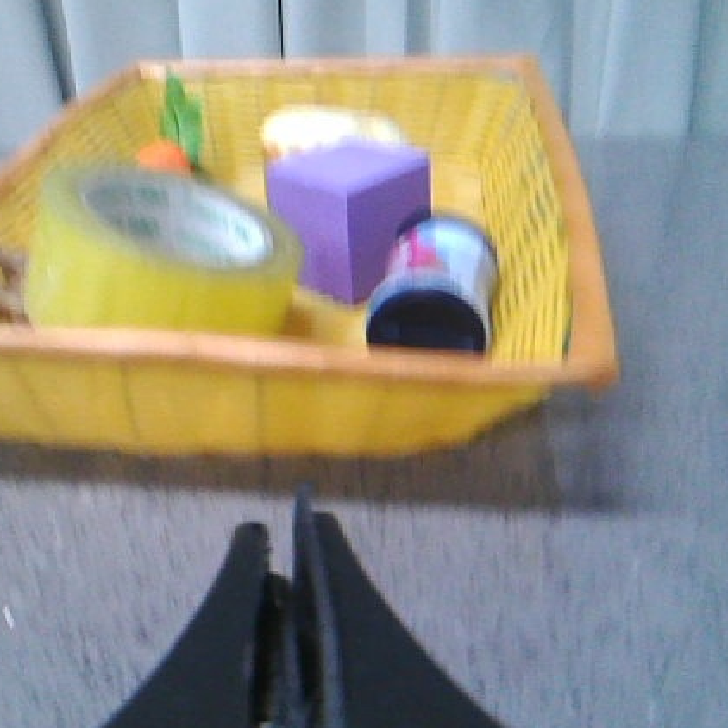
depth to the tape at (x=137, y=247) (millimetres): 313
the tape at (x=137, y=247) offset from gripper (L/R) (millimetres; count right as positive): -54
